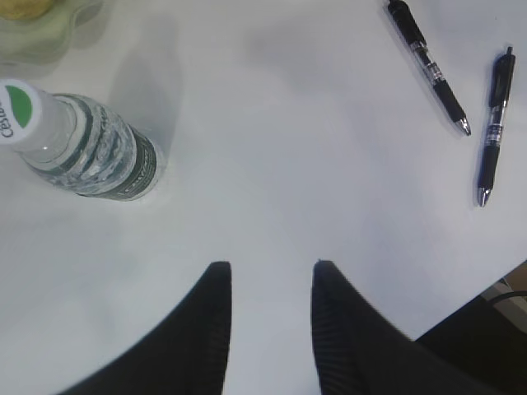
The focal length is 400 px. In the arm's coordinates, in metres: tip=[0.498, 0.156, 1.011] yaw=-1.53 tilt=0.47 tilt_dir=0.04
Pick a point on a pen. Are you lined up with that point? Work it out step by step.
Pen: at (504, 66)
Going straight down, the gripper lands at: (268, 245)
Gap right in the picture ≈ 0.211 m
Gap up in the picture ≈ 0.162 m
Picture right, in the arm's axes = (cos(yaw), sin(yaw)) = (cos(-1.53), sin(-1.53)) = (0.041, -0.999)
Picture up, in the arm's axes = (-sin(yaw), cos(yaw)) = (0.999, 0.041)
Move = gap right · picture right + gap up · picture up = 0.211 · (0.041, -0.999) + 0.162 · (0.999, 0.041) = (0.170, -0.204) m
Goal = tip + move = (0.498, 0.156) + (0.170, -0.204) = (0.668, -0.048) m
Length of the move = √(0.170² + (-0.204)²) = 0.266 m
Lined up (within 0.02 m)? 0.266 ≥ 0.02, so no
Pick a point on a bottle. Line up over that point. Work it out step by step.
Bottle: at (74, 141)
Going straight down, the gripper lands at: (268, 245)
Gap right in the picture ≈ -0.107 m
Gap up in the picture ≈ 0.064 m
Picture right, in the arm's axes = (cos(yaw), sin(yaw)) = (cos(-1.53), sin(-1.53)) = (0.041, -0.999)
Picture up, in the arm's axes = (-sin(yaw), cos(yaw)) = (0.999, 0.041)
Move = gap right · picture right + gap up · picture up = -0.107 · (0.041, -0.999) + 0.064 · (0.999, 0.041) = (0.060, 0.110) m
Goal = tip + move = (0.498, 0.156) + (0.060, 0.110) = (0.558, 0.266) m
Length of the move = √(0.060² + 0.110²) = 0.125 m
Already lined up (within 0.02 m)? 0.125 ≥ 0.02, so no
